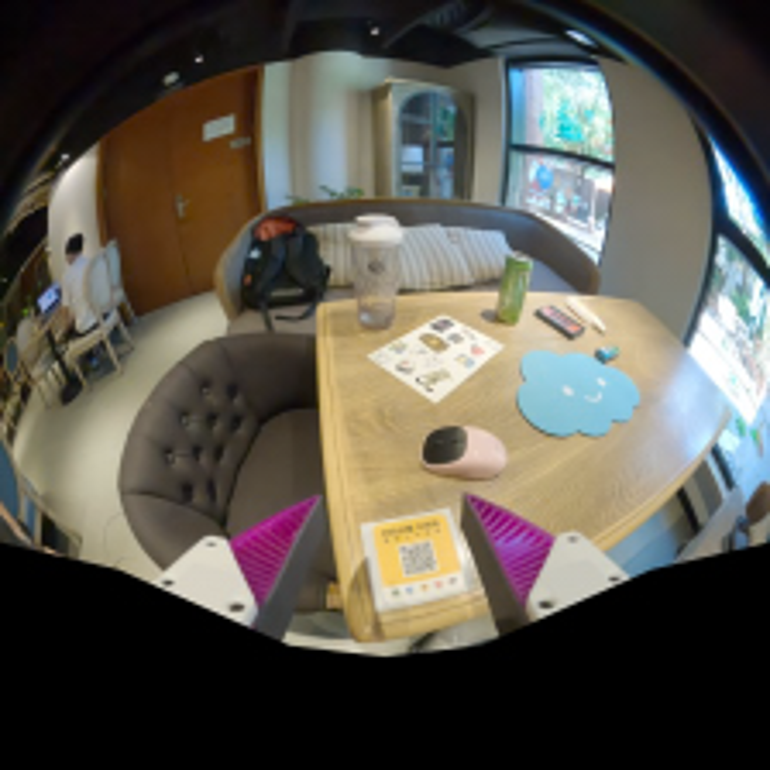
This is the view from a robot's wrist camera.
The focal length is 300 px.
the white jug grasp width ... 3.3 inches
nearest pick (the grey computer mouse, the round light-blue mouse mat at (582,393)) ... The grey computer mouse
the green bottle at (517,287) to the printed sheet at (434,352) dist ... 9.1 inches
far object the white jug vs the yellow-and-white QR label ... The white jug
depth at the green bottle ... 21.7 inches
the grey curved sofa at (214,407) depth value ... 24.0 inches
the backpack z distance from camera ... 45.7 inches
